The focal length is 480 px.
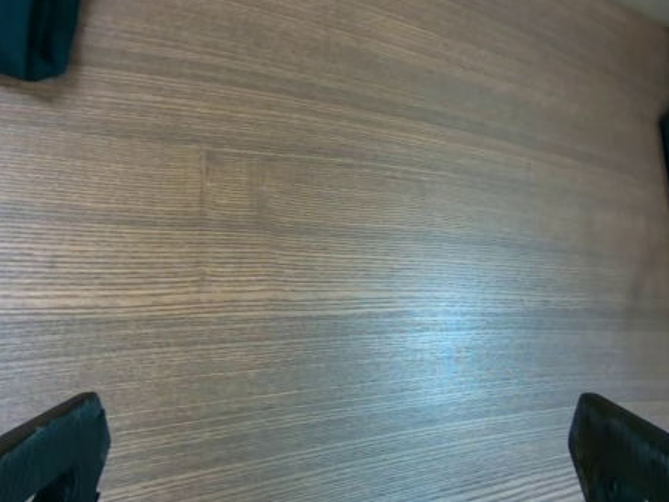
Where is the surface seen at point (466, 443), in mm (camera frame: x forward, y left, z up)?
(341, -95, -137)

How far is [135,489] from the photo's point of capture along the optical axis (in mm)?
241

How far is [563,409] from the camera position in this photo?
39.5 centimetres

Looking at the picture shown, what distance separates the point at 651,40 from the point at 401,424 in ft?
2.044

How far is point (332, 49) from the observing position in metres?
0.360

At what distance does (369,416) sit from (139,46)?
0.888ft

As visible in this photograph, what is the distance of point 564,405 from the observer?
397 millimetres

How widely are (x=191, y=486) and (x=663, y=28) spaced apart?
2.585ft

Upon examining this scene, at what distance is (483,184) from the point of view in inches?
15.99

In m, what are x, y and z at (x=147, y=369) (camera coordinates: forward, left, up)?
(0.255, 0.099, -0.062)

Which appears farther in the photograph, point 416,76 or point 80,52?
point 416,76

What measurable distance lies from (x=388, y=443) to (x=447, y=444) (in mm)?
50

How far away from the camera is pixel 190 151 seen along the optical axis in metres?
0.291

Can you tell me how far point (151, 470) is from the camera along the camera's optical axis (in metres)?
0.246

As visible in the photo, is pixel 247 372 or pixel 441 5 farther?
pixel 441 5

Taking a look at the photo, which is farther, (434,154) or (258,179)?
(434,154)

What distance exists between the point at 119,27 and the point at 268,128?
10.5 cm

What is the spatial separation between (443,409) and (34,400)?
0.814 ft

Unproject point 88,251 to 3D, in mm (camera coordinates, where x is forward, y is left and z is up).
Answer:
(254, 129, 0)

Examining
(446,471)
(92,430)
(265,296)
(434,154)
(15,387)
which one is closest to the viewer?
(92,430)

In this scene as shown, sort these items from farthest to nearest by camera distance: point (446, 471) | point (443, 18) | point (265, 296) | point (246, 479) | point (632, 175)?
point (632, 175) > point (443, 18) > point (446, 471) > point (265, 296) > point (246, 479)

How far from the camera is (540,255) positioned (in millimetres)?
422

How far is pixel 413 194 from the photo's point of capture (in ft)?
1.206
